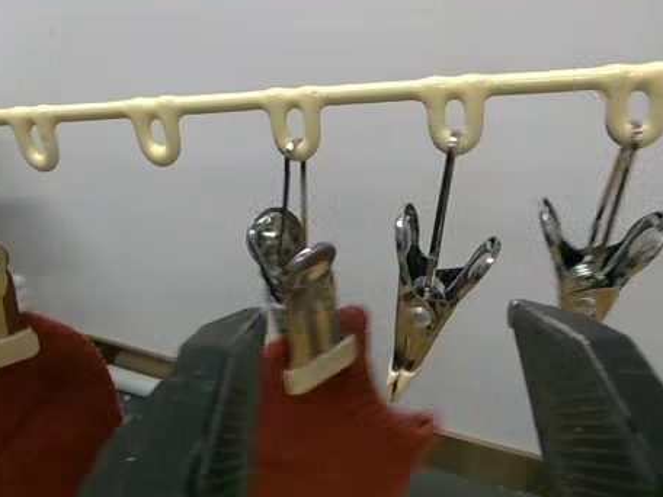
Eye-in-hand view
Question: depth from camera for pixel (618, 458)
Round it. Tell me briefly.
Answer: About 7 centimetres.

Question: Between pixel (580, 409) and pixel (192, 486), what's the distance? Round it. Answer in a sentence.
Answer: I'd say 5 centimetres.

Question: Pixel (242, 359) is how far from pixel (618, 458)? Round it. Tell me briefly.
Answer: About 5 centimetres, straight-line.

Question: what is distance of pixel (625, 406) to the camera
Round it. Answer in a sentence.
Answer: The depth is 7 centimetres.

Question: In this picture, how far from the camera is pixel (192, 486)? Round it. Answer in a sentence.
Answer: Its depth is about 6 centimetres.

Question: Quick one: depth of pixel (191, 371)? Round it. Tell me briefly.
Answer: About 8 centimetres.

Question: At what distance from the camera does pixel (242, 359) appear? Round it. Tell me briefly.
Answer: 8 centimetres or so.

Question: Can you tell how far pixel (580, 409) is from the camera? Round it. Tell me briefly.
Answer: Estimated at 8 centimetres.

